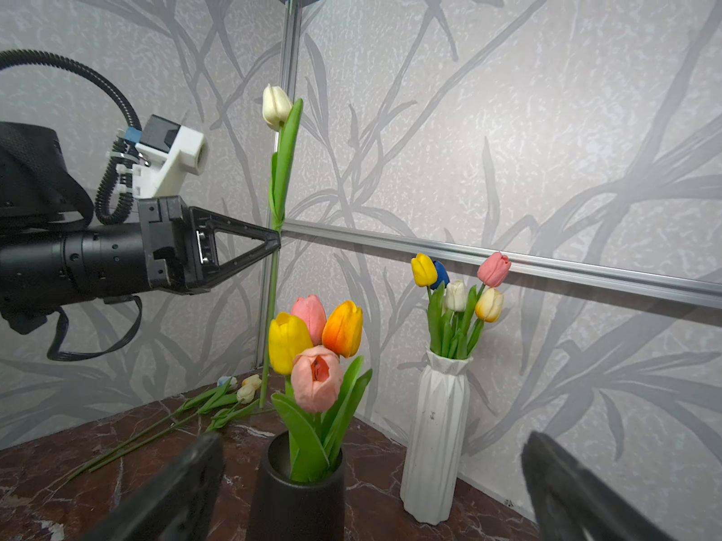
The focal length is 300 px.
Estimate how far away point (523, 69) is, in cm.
53.2
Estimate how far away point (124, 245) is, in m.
0.240
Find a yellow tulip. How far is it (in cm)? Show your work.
Position in the image: (289, 331)
Endpoints: (270, 360), (303, 321)
Size in the image = sqrt((303 - 270)^2 + (360 - 321)^2) = 51 px
Real size ≈ 3.7 cm
Distance from the camera = focal length * real size / size in the image = 300 * 3.7 / 51 = 21.8 cm
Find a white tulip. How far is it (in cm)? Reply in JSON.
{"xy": [277, 102], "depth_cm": 30.4}
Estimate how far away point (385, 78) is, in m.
0.694
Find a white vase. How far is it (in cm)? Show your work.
Position in the image: (433, 453)
Endpoints: (410, 433), (462, 442)
Size in the image = sqrt((462 - 410)^2 + (442 - 433)^2) = 53 px
Real size ≈ 7.6 cm
Distance from the camera = focal length * real size / size in the image = 300 * 7.6 / 53 = 43.0 cm
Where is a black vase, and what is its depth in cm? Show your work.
Position in the image: (298, 511)
Endpoints: (255, 486), (344, 487)
Size in the image = sqrt((344 - 255)^2 + (487 - 486)^2) = 89 px
Real size ≈ 6.9 cm
Distance from the camera = focal length * real size / size in the image = 300 * 6.9 / 89 = 23.3 cm
